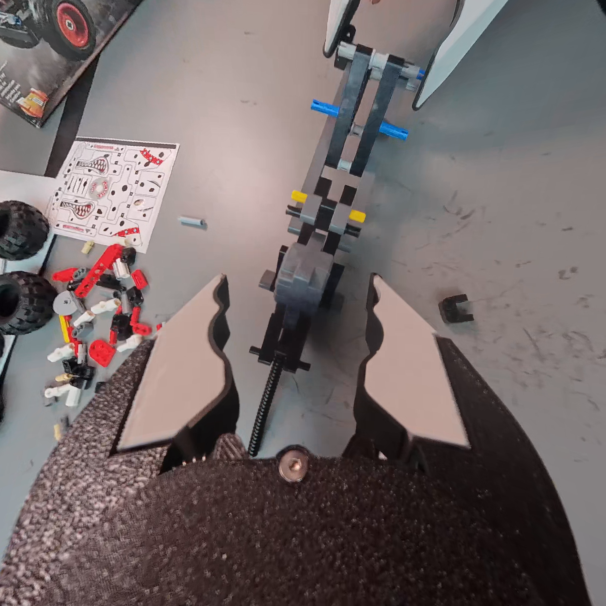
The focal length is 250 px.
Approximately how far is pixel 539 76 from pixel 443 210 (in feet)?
0.35

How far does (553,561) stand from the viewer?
1.70 inches

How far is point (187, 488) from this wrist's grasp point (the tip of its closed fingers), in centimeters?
11.8

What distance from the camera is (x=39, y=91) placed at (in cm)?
26.4

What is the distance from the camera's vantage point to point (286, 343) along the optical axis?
143 mm

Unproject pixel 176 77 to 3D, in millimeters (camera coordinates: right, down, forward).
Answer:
(-124, -220, 249)

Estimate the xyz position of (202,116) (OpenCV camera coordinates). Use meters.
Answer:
(-0.092, -0.170, 0.233)

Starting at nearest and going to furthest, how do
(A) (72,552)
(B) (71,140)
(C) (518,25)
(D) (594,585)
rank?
(A) (72,552), (D) (594,585), (C) (518,25), (B) (71,140)

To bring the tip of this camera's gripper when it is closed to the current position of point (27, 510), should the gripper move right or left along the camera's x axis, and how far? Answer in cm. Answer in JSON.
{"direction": "left", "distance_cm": 5.3}

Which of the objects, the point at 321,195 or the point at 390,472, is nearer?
the point at 390,472

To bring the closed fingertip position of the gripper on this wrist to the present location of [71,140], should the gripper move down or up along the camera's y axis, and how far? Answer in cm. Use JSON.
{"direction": "up", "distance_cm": 15.8}

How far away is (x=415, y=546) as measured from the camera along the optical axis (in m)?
0.04

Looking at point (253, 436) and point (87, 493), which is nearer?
point (87, 493)

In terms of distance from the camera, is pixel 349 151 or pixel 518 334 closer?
pixel 518 334

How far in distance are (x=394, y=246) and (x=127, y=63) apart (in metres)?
0.34

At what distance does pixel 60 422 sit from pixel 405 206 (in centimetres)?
31.7

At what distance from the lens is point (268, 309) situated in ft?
0.61

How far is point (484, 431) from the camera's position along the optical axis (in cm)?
6.2

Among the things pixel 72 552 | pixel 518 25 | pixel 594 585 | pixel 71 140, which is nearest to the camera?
pixel 72 552

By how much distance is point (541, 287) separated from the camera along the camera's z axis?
14.8 centimetres

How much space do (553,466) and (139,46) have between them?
1.597 ft

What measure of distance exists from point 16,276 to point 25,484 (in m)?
0.17

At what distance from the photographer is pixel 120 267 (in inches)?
8.54

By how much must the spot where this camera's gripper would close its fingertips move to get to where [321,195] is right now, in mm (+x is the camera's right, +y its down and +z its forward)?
(11, -48, -5)

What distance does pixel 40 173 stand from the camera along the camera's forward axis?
0.27 m

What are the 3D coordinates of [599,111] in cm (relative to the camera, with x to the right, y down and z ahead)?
(18.2, -11.8, 15.6)

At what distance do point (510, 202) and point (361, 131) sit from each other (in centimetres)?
10.4
